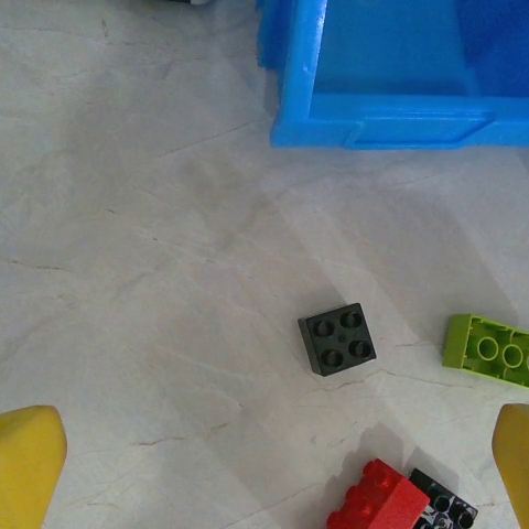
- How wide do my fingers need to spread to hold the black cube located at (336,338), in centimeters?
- Approx. 3.4 centimeters
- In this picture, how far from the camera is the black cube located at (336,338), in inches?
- Approx. 8.9 inches
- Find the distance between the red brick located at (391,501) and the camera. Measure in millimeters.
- Approx. 208 millimeters
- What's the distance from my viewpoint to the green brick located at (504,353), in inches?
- Approx. 9.5 inches
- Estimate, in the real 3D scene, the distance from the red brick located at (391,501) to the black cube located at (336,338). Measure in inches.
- Approx. 3.2 inches
